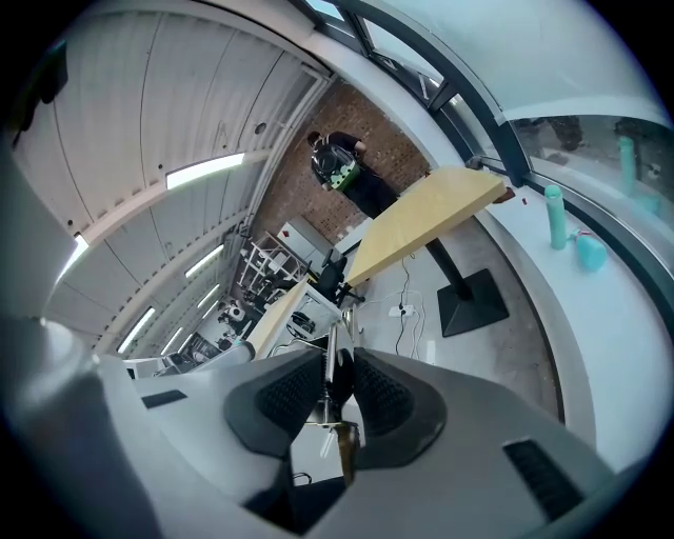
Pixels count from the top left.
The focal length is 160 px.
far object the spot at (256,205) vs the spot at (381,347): The spot at (256,205)
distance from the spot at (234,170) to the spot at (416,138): 10 ft
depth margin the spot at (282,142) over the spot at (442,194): 6 ft
